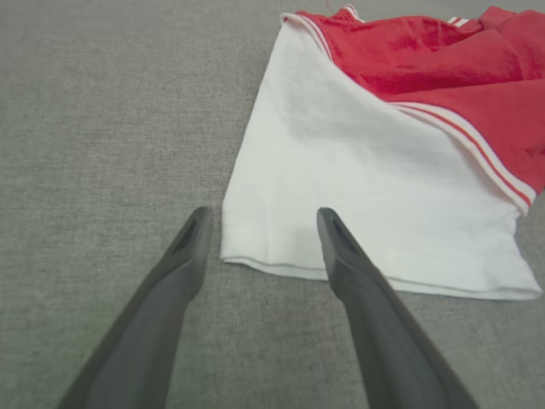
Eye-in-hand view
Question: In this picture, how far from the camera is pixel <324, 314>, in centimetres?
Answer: About 10.7 cm.

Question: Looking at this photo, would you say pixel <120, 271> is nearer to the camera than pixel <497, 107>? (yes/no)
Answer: Yes.

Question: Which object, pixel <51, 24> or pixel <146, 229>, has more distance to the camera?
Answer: Pixel <51, 24>.

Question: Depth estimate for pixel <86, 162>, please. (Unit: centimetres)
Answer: About 11.9 cm.

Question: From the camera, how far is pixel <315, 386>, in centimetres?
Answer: About 9.7 cm.

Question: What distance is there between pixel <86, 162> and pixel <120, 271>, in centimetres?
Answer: About 5.2 cm.

